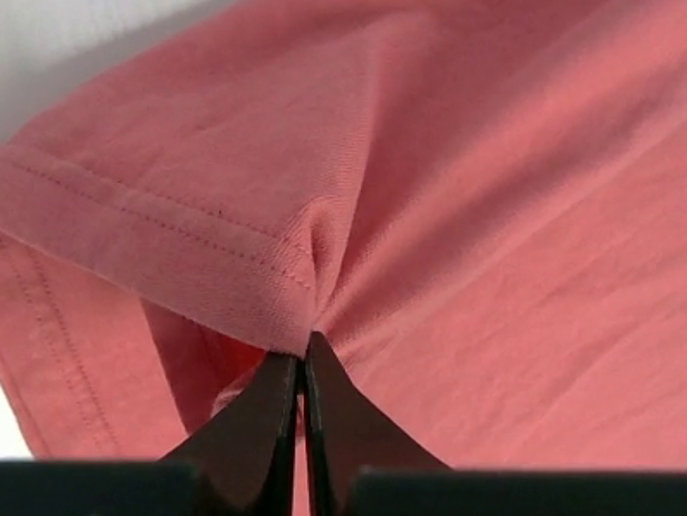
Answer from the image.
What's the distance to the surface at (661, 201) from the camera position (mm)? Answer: 318 millimetres
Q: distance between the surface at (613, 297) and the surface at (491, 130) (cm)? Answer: 13.1 centimetres
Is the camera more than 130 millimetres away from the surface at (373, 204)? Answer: yes
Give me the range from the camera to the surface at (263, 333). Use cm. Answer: 14.0 centimetres
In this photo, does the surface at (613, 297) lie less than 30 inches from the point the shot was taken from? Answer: yes
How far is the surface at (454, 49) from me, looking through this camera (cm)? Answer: 23.8 centimetres
